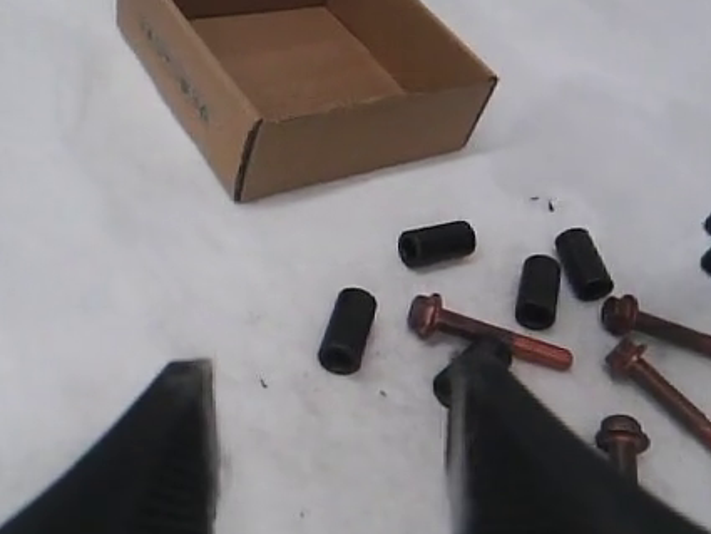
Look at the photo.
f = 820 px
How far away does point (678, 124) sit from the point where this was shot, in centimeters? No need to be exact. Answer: Around 50 cm
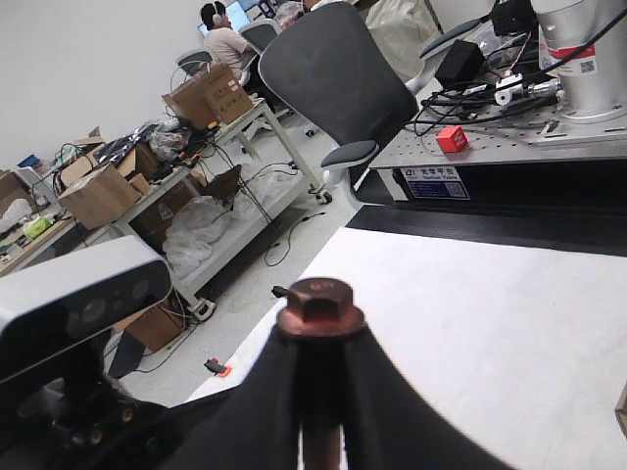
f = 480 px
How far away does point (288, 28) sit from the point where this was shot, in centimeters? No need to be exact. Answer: Around 162 cm
